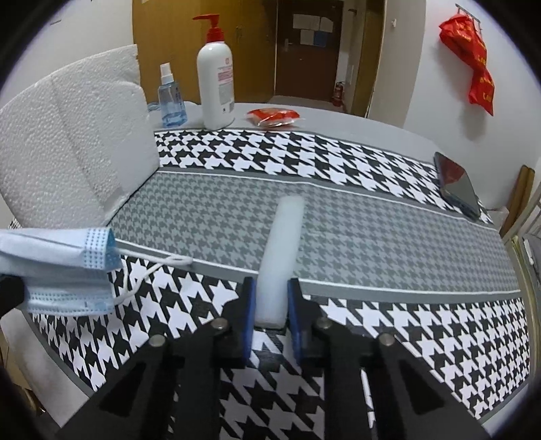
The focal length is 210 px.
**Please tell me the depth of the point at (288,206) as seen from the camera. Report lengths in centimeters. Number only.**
16.4

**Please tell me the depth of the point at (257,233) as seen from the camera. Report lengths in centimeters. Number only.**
16.1

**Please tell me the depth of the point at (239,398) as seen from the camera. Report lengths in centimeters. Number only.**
8.5

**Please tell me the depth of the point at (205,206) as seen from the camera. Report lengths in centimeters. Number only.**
18.0

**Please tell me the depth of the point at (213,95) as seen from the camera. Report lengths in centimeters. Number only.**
24.9

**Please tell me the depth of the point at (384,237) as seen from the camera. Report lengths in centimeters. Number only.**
16.0

